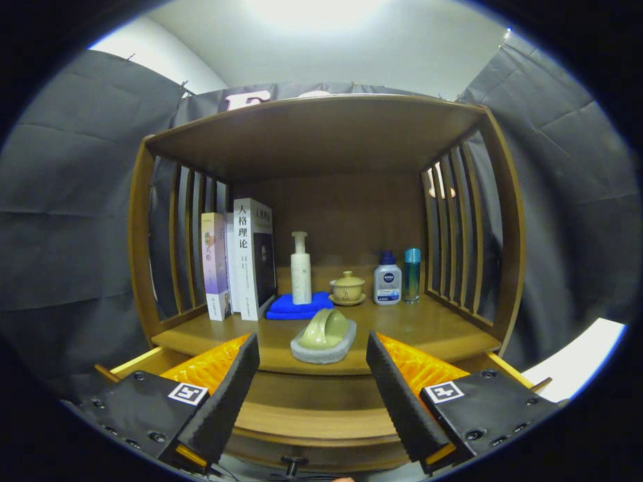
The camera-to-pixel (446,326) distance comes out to 31.9cm.
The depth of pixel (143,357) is 21.7cm.
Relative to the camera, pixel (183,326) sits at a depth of 33.3cm.
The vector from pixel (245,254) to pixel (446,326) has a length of 38.8cm.
